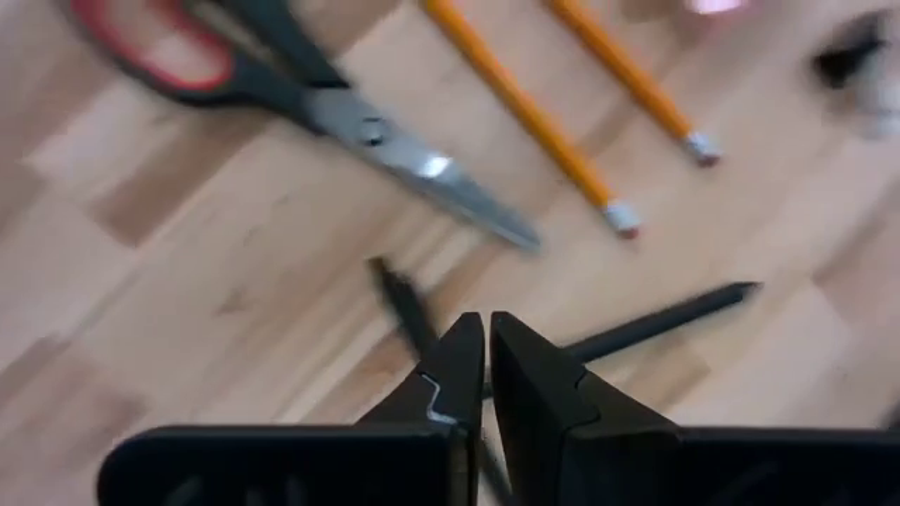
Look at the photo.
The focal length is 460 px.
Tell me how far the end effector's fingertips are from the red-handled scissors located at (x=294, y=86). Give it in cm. 11.5cm
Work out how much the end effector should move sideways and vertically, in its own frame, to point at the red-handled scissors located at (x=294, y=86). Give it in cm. 6.6cm left; 5.7cm up
